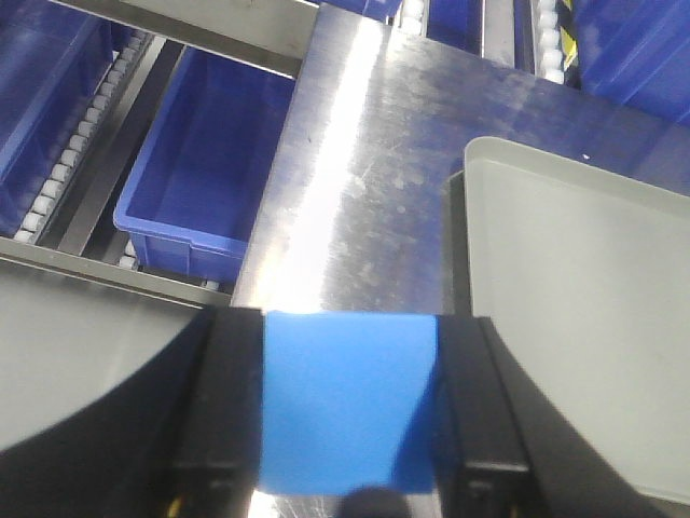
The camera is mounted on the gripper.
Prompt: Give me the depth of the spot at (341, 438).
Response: around 9.6 cm

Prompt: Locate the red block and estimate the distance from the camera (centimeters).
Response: I'd need a view that shows the red block, and this one doesn't.

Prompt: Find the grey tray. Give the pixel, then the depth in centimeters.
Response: (582, 323), 33.1 cm

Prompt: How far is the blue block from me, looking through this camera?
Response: around 9.8 cm

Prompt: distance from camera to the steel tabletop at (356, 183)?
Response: around 36.6 cm

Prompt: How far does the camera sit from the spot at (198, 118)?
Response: around 112.5 cm

